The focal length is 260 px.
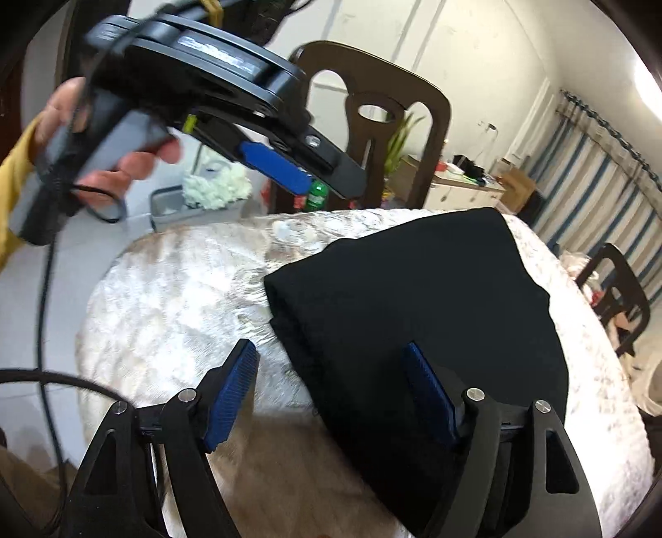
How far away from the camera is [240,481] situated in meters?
0.073

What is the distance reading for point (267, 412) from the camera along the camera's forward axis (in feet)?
0.320

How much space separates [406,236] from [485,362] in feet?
0.318

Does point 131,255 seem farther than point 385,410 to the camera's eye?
Yes

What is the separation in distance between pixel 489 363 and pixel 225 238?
18.1 cm

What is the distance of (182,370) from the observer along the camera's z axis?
9.5 cm

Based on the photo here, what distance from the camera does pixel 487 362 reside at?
0.120 metres

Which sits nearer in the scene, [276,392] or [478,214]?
[276,392]

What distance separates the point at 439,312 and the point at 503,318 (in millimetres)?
54

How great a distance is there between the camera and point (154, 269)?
12.5 centimetres

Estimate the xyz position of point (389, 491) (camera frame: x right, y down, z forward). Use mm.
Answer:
(27, 95, 82)

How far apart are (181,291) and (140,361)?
0.149 ft

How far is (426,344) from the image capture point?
0.122 meters

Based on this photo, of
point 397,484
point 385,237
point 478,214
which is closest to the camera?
point 397,484

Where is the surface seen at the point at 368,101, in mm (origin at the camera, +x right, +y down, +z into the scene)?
(79, -349, 411)

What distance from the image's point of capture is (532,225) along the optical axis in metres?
2.902

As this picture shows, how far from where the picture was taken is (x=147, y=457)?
0.048 meters

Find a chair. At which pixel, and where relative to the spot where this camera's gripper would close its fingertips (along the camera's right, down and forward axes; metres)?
[372, 124], offset (0.089, -0.348, 0.316)
